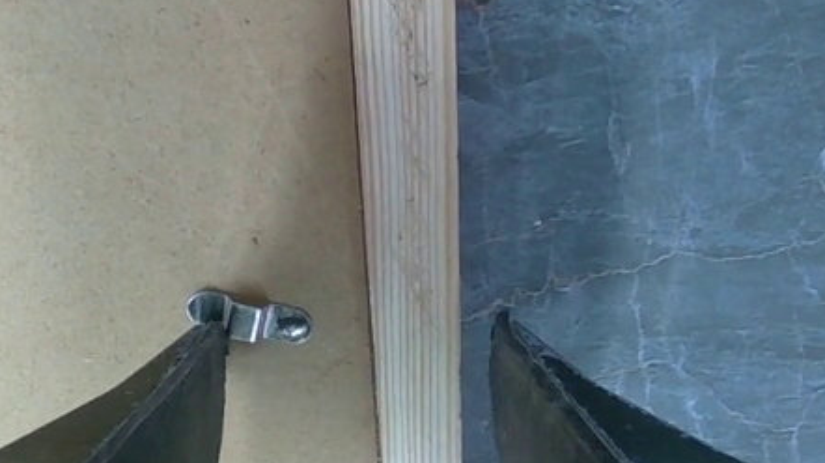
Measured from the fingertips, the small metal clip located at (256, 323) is 2.4 centimeters away.
